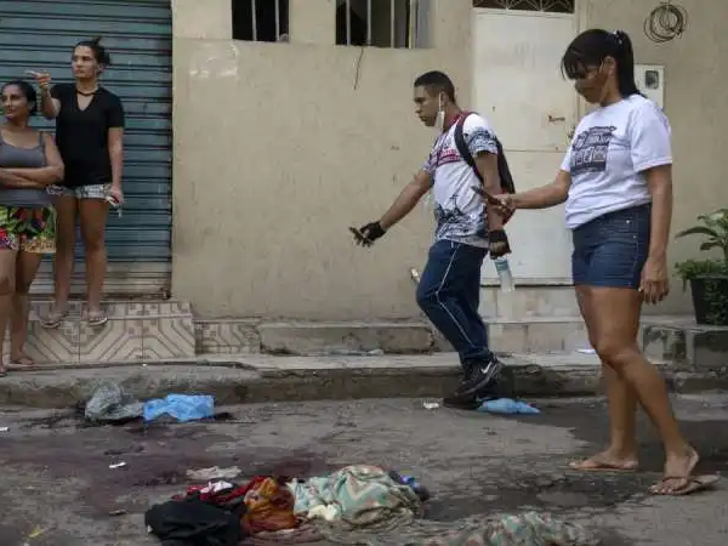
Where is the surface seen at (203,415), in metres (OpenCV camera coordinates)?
(-0.92, 0.81, 5.86)

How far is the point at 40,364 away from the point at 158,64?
7.91ft

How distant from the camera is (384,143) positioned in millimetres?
7860

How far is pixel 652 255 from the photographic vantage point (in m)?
4.12

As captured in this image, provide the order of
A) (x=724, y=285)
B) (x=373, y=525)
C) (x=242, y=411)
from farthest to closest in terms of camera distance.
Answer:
(x=724, y=285)
(x=242, y=411)
(x=373, y=525)

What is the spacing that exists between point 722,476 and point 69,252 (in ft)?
14.3

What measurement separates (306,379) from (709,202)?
3.93m

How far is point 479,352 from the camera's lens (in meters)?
6.01

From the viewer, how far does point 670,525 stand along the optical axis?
3.74 m

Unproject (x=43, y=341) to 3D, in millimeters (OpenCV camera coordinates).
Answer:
(-2100, 449, 6683)

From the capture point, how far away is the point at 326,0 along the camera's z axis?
7.78m

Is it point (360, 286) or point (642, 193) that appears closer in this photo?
point (642, 193)

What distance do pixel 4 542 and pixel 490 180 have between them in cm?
327

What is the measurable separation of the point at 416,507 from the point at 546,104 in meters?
4.89

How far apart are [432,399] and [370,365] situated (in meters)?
0.45

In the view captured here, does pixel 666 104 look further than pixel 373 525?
Yes

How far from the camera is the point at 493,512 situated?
12.9 ft

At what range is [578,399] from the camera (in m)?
6.75

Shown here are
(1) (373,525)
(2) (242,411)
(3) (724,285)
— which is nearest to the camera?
(1) (373,525)

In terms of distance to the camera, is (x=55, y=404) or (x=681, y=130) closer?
(x=55, y=404)

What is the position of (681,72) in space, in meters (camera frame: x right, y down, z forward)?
(2.54, -1.61, 8.39)

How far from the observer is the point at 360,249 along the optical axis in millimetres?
7861

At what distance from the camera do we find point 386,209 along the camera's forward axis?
7.88m
